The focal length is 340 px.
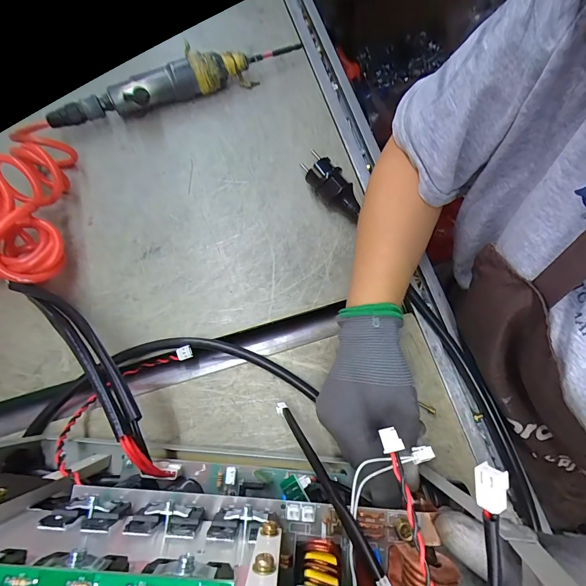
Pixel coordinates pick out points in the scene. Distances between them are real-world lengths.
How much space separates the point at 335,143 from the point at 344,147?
0.042ft

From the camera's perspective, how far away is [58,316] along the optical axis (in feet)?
1.00

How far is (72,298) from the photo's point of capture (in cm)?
36.1

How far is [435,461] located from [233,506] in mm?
207

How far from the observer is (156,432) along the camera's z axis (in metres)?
0.33

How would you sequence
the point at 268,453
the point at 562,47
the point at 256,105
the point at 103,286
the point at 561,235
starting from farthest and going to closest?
1. the point at 256,105
2. the point at 103,286
3. the point at 268,453
4. the point at 561,235
5. the point at 562,47

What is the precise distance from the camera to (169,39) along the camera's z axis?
434 mm

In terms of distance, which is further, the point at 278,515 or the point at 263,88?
the point at 263,88

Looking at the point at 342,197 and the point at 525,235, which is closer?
the point at 525,235

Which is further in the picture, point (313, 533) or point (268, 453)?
point (268, 453)

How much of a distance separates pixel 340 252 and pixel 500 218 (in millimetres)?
157

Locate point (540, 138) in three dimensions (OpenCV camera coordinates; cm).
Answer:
(16.9, -10.5, 23.0)

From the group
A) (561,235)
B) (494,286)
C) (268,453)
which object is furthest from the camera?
(268,453)

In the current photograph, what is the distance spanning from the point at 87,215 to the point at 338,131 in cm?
32.2

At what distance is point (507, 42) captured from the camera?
0.684ft

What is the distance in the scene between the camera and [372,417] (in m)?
0.24

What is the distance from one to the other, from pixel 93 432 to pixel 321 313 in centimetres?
25.5

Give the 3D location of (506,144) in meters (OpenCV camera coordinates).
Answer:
(0.155, -0.108, 0.246)

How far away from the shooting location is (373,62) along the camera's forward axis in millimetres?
1022

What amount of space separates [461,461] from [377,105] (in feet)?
3.03

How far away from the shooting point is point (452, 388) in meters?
0.34

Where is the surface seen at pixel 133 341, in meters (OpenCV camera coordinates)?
(-0.167, 0.051, 0.352)

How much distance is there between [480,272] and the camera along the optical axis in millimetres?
276
